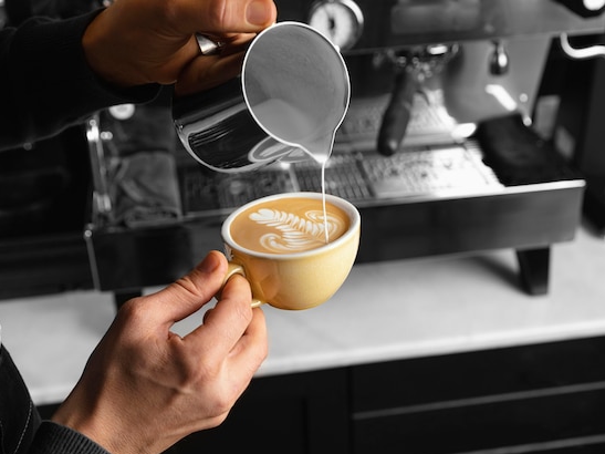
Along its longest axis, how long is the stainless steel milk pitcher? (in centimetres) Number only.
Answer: 12.5
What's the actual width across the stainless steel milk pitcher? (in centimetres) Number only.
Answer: 8.1
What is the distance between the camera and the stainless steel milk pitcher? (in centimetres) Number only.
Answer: 87.5
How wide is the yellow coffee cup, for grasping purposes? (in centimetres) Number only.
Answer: 9.4
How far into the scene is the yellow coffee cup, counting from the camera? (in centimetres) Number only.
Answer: 88.5
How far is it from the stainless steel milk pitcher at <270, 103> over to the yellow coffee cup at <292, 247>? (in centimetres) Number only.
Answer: 10.3
